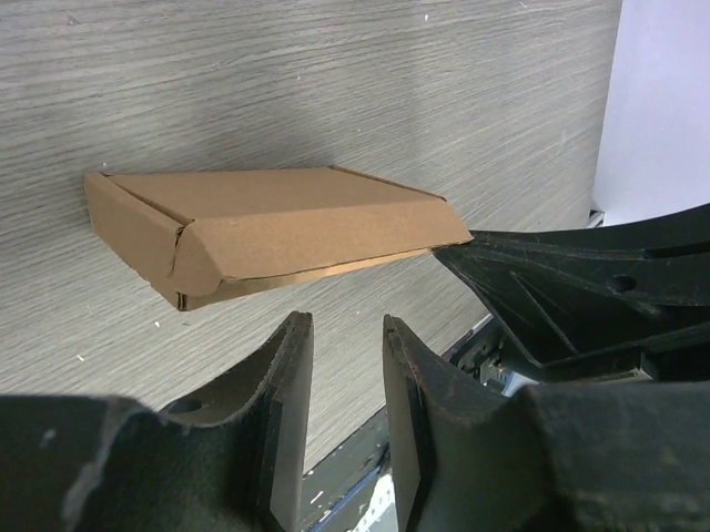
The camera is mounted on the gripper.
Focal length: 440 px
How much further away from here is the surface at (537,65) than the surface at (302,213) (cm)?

25.1

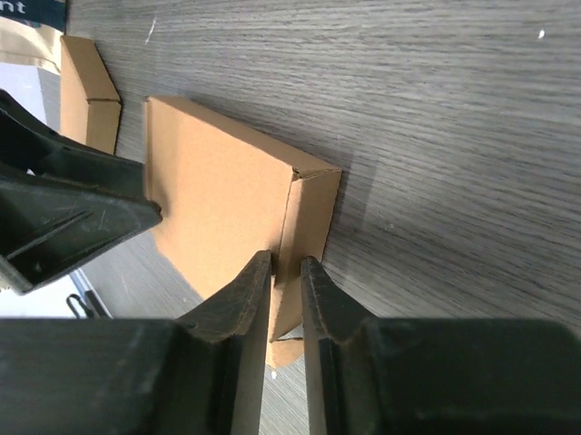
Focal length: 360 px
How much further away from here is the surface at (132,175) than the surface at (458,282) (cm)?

11.9

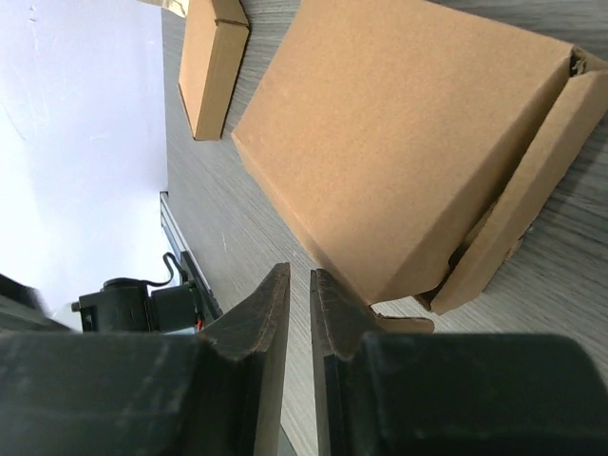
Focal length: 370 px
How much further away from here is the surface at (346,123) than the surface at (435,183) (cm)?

2.9

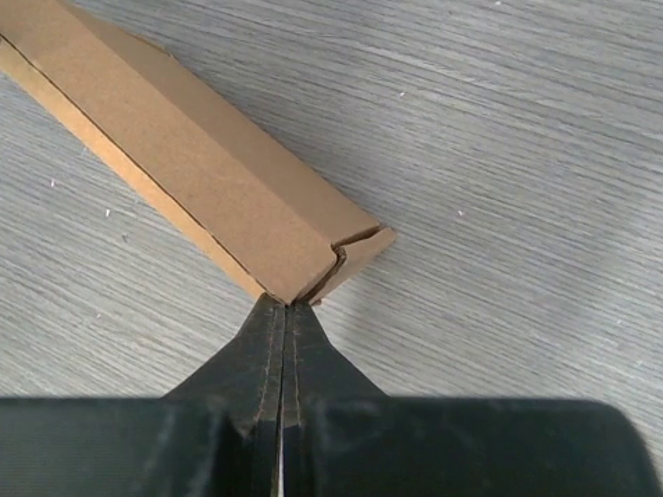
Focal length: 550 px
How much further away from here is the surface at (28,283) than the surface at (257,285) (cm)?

12.9

